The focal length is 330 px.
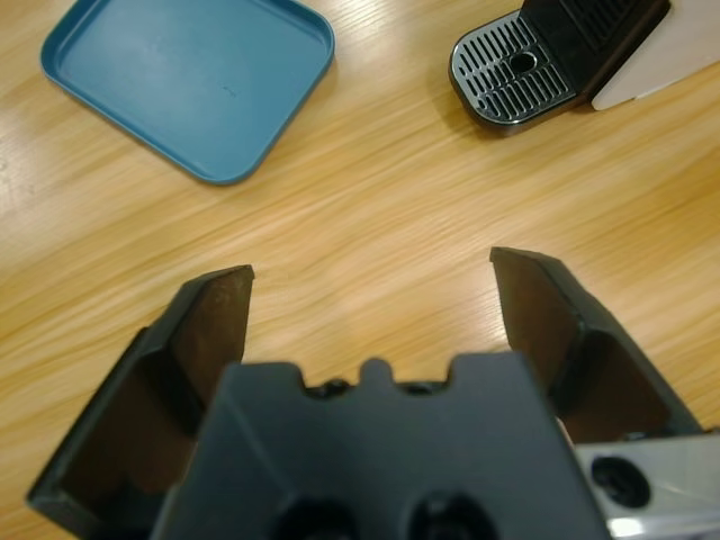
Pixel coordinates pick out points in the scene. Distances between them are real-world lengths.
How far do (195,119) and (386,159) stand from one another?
16.2 cm

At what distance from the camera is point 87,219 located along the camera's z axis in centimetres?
27.2

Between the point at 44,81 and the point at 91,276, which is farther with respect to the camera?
the point at 44,81

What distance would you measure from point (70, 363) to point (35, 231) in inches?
4.59

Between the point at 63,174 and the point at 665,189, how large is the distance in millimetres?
491

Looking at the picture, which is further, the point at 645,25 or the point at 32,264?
the point at 32,264

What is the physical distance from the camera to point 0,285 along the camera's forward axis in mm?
269

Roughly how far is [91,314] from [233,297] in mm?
238

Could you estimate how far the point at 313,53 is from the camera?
278 millimetres

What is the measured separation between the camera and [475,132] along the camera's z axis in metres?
0.27

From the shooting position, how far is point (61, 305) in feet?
0.87

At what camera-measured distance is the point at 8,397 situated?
260 millimetres

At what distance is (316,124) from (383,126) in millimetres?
54

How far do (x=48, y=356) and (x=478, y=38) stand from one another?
41.7 centimetres

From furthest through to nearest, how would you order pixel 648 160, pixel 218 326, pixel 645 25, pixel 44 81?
pixel 44 81 → pixel 648 160 → pixel 645 25 → pixel 218 326

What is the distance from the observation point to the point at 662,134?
263 mm

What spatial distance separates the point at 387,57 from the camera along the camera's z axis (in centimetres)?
27.8

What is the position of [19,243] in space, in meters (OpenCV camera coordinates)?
(-0.292, -0.040, 0.272)

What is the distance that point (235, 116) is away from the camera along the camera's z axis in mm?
275

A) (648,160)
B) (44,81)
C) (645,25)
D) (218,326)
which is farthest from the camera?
(44,81)

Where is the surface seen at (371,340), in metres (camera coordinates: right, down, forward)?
(0.003, 0.037, 0.255)

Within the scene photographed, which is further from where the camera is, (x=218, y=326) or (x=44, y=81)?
(x=44, y=81)

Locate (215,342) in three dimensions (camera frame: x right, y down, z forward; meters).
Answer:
(-0.043, 0.014, 0.094)
